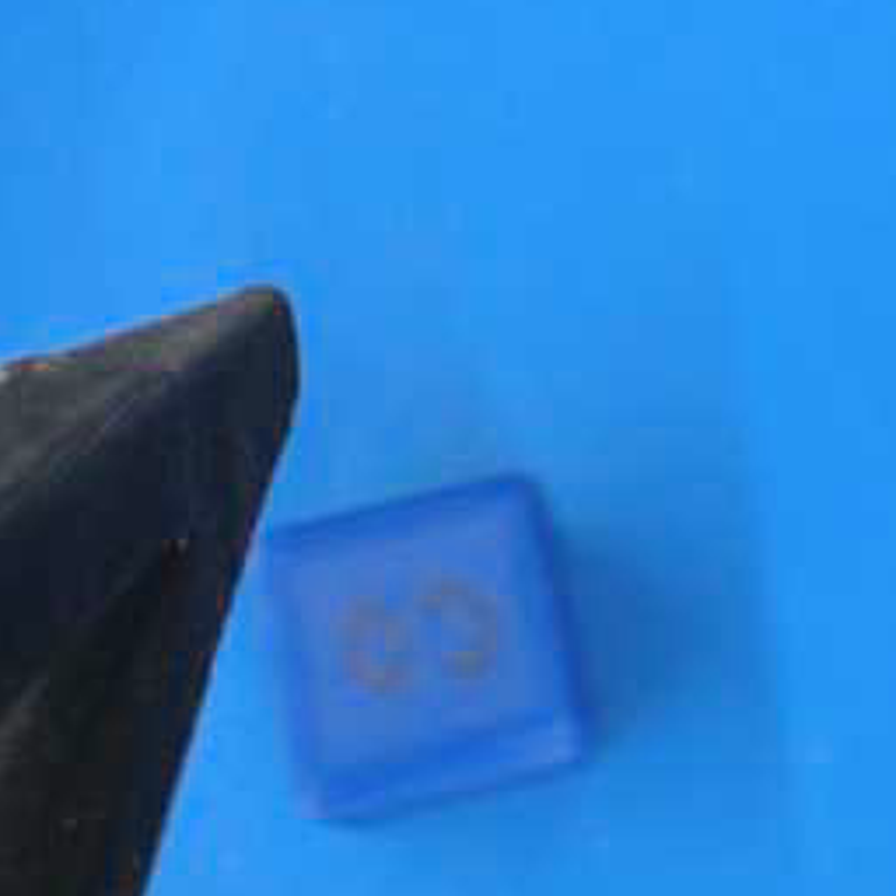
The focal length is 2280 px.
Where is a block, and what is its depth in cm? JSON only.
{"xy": [428, 638], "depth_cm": 30.0}
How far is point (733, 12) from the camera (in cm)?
37.2
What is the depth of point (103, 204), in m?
0.36
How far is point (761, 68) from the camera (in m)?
0.37
